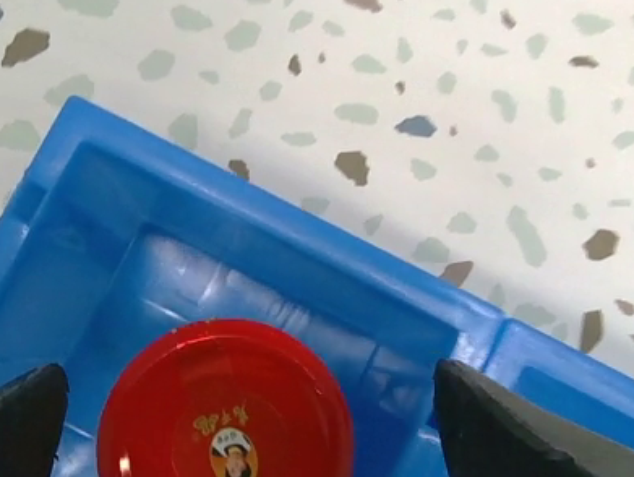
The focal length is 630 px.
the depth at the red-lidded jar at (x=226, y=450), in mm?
~157mm.
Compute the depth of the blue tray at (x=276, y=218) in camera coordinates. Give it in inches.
~7.7in.
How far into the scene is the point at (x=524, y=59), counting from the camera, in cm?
~33.5cm.
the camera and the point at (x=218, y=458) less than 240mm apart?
Yes.
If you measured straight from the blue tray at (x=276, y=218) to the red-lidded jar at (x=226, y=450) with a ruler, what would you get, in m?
~0.072m.
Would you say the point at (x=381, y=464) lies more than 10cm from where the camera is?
Yes.
